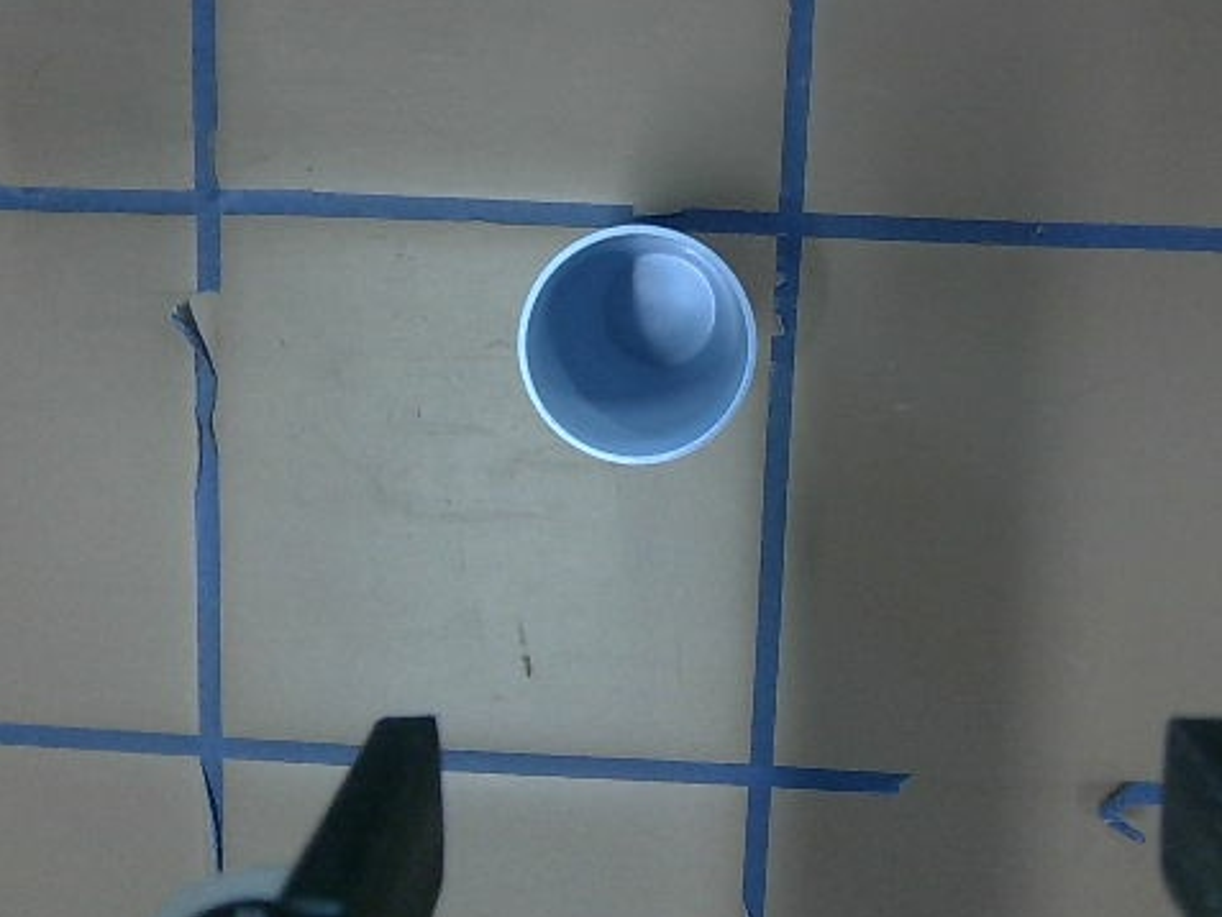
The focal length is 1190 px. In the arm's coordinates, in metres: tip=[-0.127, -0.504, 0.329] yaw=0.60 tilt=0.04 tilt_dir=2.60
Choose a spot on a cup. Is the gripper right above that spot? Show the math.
Cup: pixel (639, 326)
Going straight down, the gripper lands at: (752, 398)
Gap right in the image ≈ -0.046 m
Gap up in the image ≈ 0.032 m
Image right, in the arm's axes = (cos(yaw), sin(yaw)) = (cos(0.60), sin(0.60)) = (0.825, 0.565)
Image up, in the arm's axes = (-sin(yaw), cos(yaw)) = (-0.565, 0.825)
Move = gap right · image right + gap up · image up = -0.046 · (0.825, 0.565) + 0.032 · (-0.565, 0.825) = (-0.056, 0.000) m
New position = tip + move = (-0.127, -0.504) + (-0.056, 0.000) = (-0.183, -0.504) m
Length of the move = √((-0.056)² + 0.000²) = 0.056 m
Lined up (within 0.02 m)? 0.056 ≥ 0.02, so no
